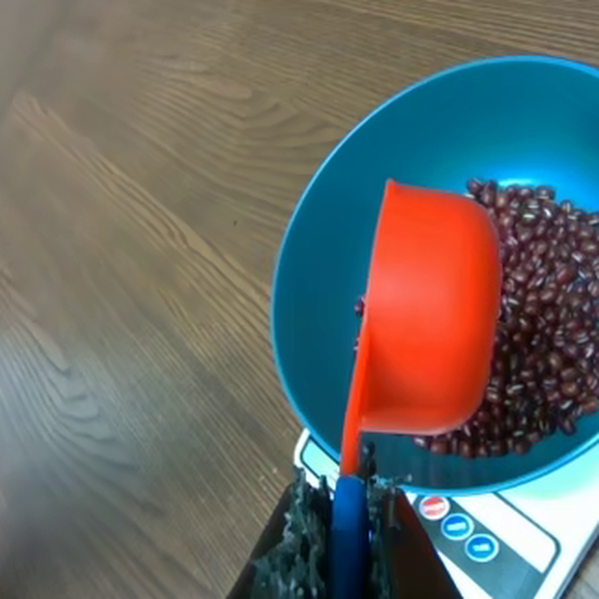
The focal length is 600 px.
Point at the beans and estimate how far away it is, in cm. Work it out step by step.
Position in the image: (564, 319)
Endpoints: (512, 453), (563, 200)
Apparent size = sqrt((563 - 512)^2 + (453 - 200)^2) = 258 px
Real size: about 11.1 cm
Distance = focal length * real size / apparent size = 600 * 11.1 / 258 = 25.8 cm
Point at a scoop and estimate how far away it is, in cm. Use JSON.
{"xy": [423, 319], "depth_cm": 13.5}
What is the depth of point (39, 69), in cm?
77.7
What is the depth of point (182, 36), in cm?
59.7
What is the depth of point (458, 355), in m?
0.14
